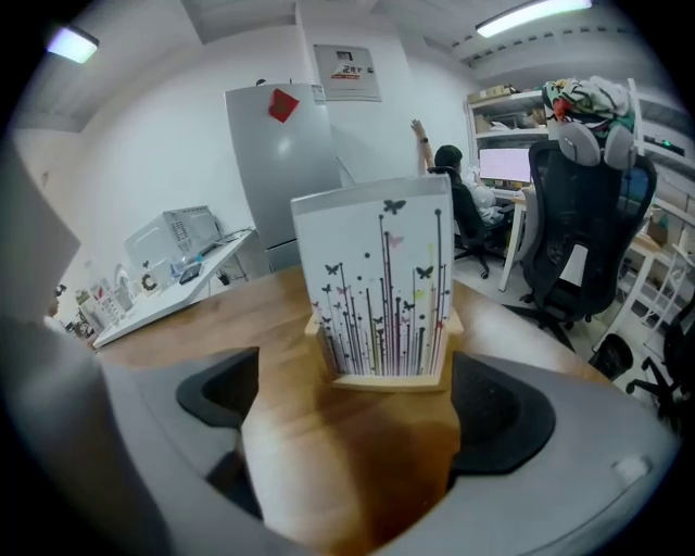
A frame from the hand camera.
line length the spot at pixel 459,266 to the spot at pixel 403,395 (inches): 70.7
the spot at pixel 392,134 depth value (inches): 44.0
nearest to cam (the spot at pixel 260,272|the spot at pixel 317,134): spot at pixel 317,134
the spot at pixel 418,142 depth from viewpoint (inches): 47.3
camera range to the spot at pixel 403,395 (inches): 4.3
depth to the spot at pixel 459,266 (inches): 59.7
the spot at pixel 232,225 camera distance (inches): 44.3
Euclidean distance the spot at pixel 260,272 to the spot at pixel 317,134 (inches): 42.1
